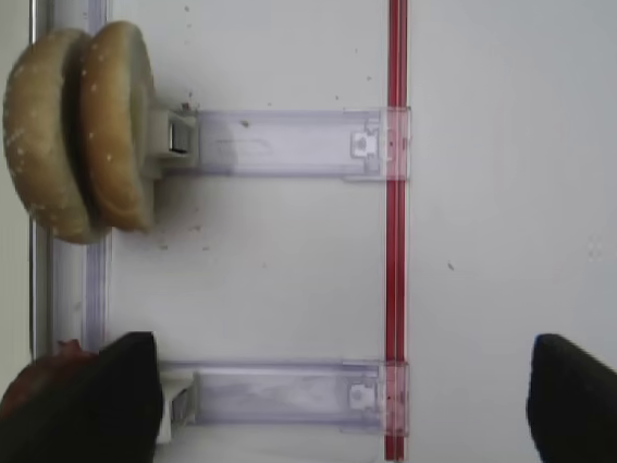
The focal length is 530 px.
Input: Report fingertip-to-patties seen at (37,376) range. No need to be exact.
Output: 18 cm
